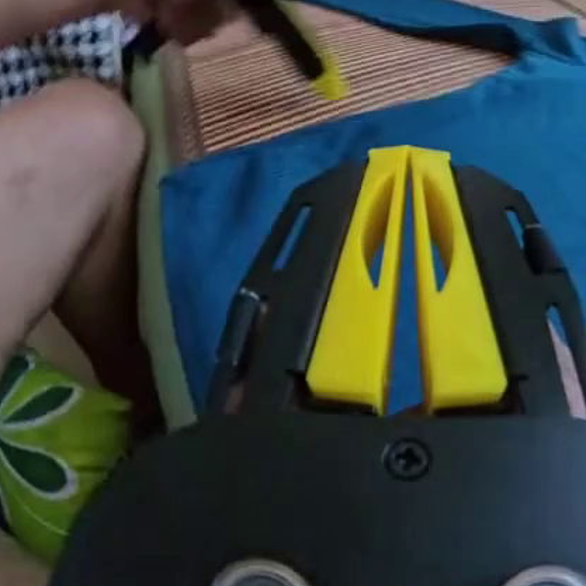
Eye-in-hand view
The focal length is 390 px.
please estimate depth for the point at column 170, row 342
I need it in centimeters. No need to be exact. 36 cm
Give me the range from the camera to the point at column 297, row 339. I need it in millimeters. 76 mm
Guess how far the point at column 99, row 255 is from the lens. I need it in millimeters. 456 mm
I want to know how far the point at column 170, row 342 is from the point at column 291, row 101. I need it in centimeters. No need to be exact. 30 cm
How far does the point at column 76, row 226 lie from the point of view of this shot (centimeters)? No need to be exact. 42 cm
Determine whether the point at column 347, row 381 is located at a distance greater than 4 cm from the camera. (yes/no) yes
